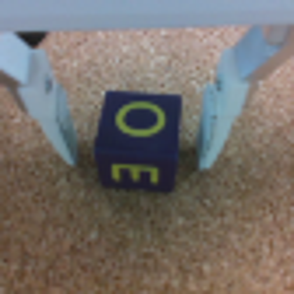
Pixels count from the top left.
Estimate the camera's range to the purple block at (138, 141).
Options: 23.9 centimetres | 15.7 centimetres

15.7 centimetres

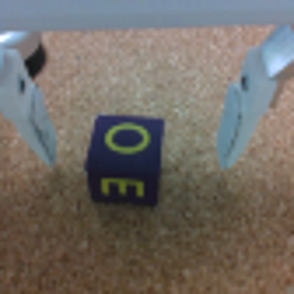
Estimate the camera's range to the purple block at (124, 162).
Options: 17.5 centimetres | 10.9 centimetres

17.5 centimetres

